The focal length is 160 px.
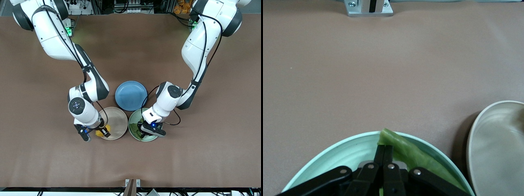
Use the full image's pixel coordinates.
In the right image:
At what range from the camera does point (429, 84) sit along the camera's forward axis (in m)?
0.24

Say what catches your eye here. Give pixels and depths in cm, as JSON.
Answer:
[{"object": "mint plate", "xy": [324, 165], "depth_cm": 14.9}]

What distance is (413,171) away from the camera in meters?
0.11

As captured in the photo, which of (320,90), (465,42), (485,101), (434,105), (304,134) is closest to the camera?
(304,134)

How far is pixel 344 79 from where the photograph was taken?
21.3 cm

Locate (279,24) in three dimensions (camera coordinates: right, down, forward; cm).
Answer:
(-16.5, -10.8, 22.4)

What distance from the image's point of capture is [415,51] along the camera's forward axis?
0.874 feet

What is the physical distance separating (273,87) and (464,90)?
0.27 meters

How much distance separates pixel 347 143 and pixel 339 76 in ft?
0.32

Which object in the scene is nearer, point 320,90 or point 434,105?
point 320,90

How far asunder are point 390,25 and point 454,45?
0.13 m

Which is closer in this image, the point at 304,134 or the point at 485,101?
the point at 304,134

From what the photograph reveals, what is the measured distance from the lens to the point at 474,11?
14.27 inches

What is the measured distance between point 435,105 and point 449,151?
0.07 m

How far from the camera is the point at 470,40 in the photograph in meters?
0.32

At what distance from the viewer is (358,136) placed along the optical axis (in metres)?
0.16

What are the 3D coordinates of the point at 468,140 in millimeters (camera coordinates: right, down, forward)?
(92, 51, 197)

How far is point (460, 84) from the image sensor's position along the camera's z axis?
26.0 centimetres
